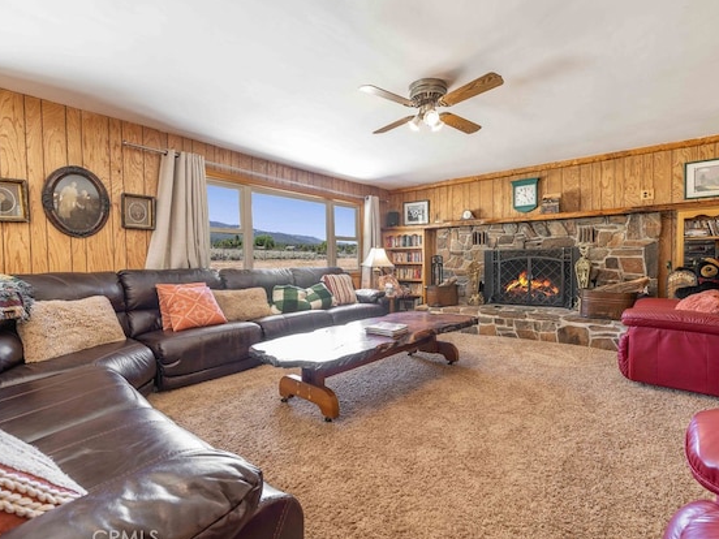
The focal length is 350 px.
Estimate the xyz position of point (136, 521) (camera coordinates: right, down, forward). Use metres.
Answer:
(-0.32, 0.36, 0.51)

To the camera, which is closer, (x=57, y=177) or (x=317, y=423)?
(x=317, y=423)

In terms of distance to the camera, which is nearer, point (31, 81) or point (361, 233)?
point (31, 81)

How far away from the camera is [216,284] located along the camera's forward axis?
3.55 meters

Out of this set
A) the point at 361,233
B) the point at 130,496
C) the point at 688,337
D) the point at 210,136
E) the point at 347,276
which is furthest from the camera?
the point at 361,233

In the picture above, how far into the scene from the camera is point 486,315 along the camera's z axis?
4202 millimetres

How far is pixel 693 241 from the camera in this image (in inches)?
136

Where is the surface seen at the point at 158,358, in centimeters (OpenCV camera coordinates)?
(-141, 63, 252)

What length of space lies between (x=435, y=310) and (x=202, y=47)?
372 cm

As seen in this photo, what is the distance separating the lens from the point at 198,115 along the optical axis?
3099mm

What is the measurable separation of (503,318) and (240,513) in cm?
400

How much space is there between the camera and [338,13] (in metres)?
1.80

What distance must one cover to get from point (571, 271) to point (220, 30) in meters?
4.33

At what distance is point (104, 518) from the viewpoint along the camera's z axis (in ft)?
1.66

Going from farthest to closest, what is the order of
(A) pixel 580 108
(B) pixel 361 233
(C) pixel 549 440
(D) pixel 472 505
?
(B) pixel 361 233 → (A) pixel 580 108 → (C) pixel 549 440 → (D) pixel 472 505

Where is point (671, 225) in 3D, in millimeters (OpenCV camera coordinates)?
(3478, -486, 3695)

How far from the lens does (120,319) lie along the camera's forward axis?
113 inches

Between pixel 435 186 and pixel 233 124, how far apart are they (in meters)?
3.34

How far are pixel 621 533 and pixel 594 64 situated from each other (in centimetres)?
253

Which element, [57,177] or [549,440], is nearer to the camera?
[549,440]

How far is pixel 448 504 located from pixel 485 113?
2886 mm

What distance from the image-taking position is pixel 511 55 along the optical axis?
6.90 ft

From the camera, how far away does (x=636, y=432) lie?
1778 millimetres
